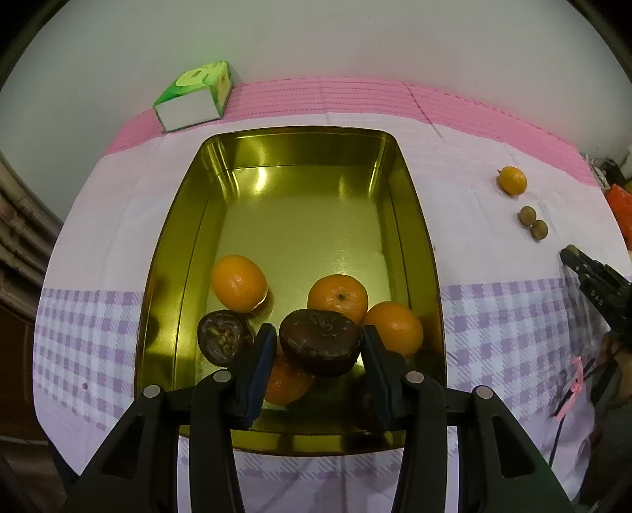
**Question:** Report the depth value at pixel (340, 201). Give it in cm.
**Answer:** approximately 21.1 cm

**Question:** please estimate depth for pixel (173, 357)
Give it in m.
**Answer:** approximately 0.147 m

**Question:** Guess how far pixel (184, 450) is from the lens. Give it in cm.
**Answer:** approximately 12.2 cm

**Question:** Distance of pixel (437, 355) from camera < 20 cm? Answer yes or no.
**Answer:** yes

